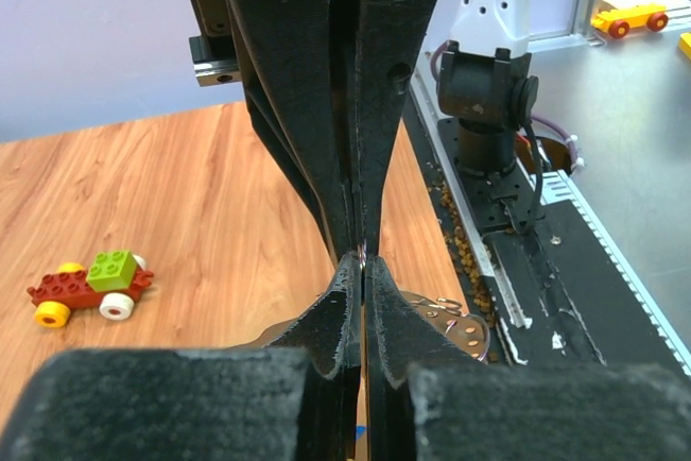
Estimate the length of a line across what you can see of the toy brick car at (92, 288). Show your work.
Actual size ≈ 10.9 cm
Opposite edges: (32, 297), (151, 281)
Size in pixels = √((151 − 32)² + (297 − 281)²) = 120 px
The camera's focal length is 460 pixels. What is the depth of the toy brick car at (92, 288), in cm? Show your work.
Distance from the camera = focal length × actual size / size in pixels = 460 × 10.9 / 120 = 41.8 cm
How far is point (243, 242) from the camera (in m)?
0.490
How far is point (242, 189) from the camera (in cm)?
55.5
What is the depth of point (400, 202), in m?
0.506
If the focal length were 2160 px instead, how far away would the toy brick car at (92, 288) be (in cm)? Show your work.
Distance from the camera = focal length × actual size / size in pixels = 2160 × 10.9 / 120 = 196.2 cm
